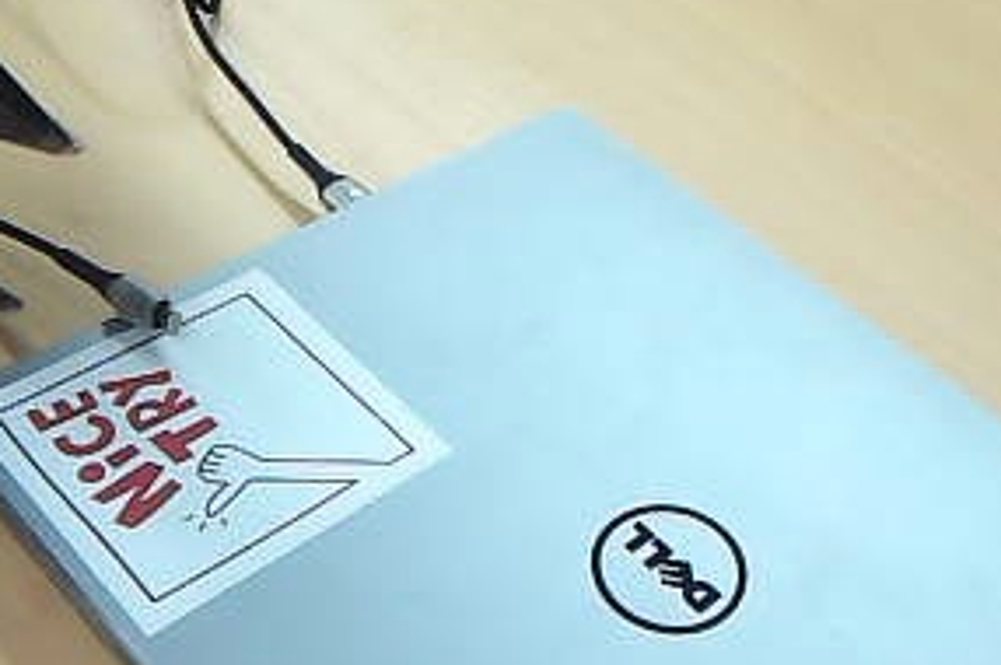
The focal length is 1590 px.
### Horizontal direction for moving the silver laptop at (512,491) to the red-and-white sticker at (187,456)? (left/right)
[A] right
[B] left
B

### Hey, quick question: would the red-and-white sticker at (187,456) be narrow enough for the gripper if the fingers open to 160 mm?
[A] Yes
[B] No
A

